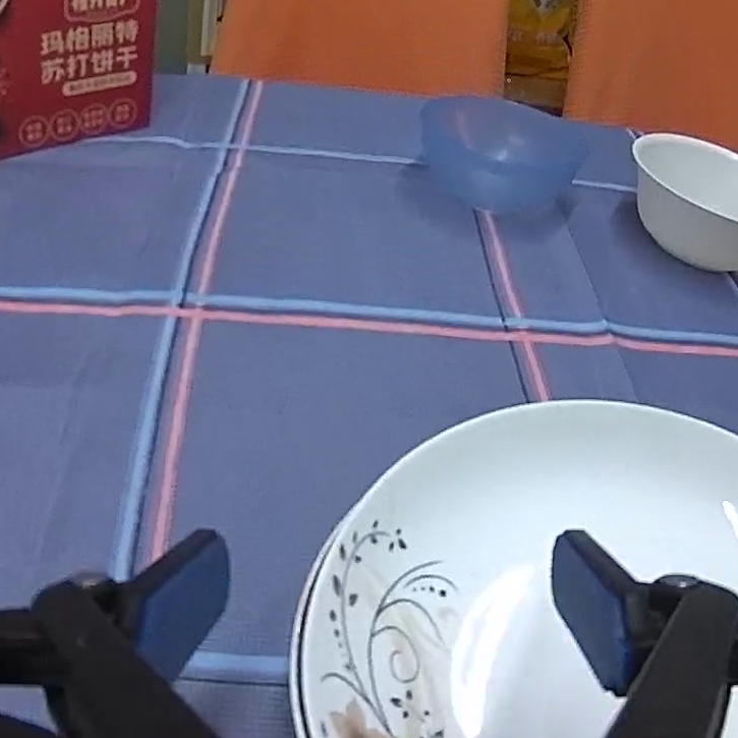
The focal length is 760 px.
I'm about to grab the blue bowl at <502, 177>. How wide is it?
Somewhere near 8.8 cm.
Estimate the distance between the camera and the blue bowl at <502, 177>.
It's 40.0 cm away.
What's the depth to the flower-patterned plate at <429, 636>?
Maybe 20.0 cm.
